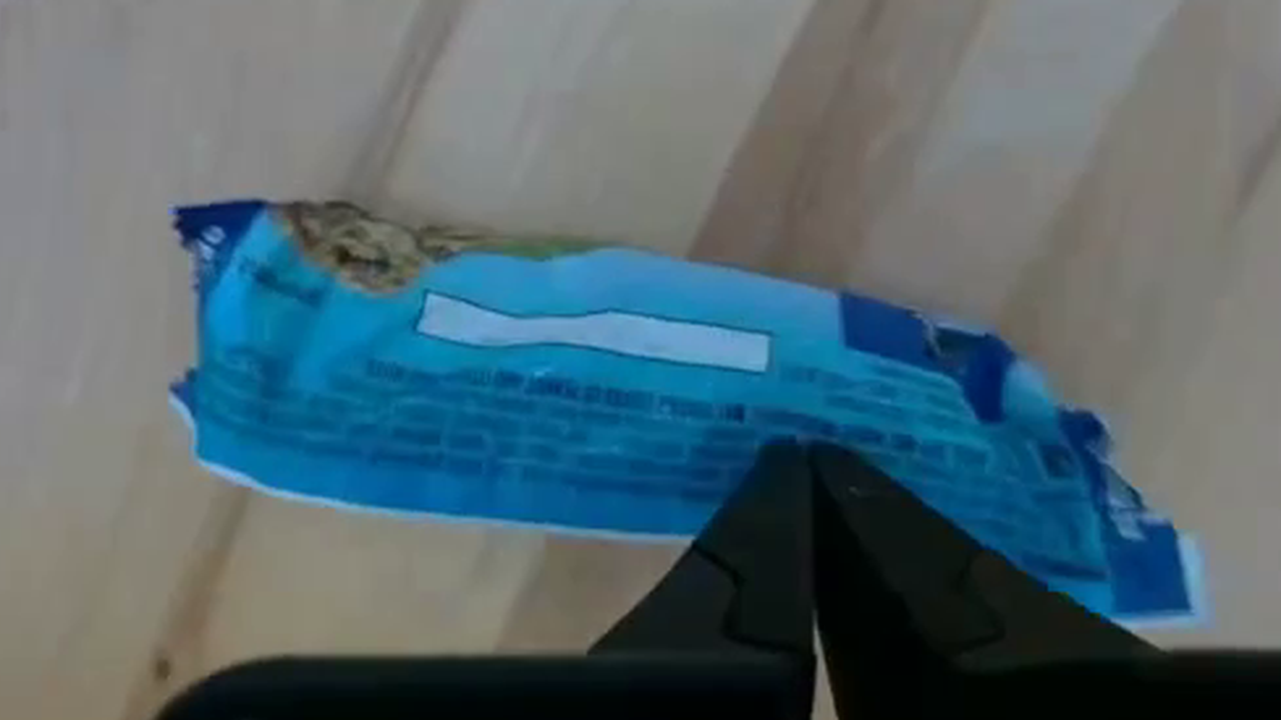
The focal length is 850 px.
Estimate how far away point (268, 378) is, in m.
0.106
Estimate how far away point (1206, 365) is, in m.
0.143
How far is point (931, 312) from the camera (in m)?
0.138
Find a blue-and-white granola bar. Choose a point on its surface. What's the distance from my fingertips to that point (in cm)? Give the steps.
Where the fingertips would meet: pixel (798, 465), depth: about 11.0 cm
Blue-and-white granola bar: pixel (580, 386), depth: about 11.1 cm
Ahead = object depth - fingertip depth = 11.1 - 11.0 = 0.1 cm
Right of the fingertips: about -2.8 cm
Down from the fingertips: about -1.0 cm
Straight-line distance = sqrt(ahead^2 + right^2 + down^2) = sqrt(0.1^2 + (-2.8)^2 + (-1.0)^2) = 3.0 cm
